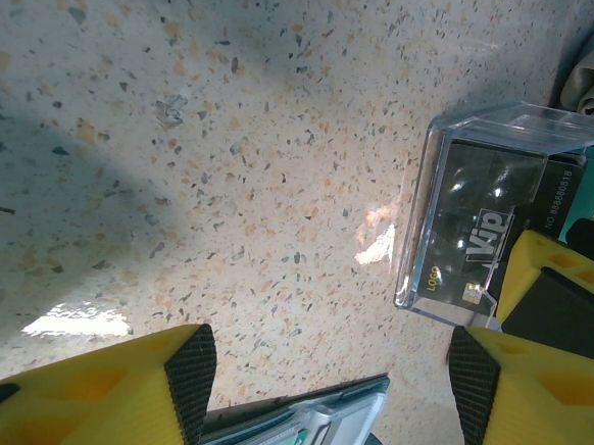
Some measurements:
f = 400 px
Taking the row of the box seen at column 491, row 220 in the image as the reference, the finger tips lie below it.
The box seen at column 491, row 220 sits 114 millimetres from the gripper's fingertips.
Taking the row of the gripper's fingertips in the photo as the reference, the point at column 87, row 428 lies below it.
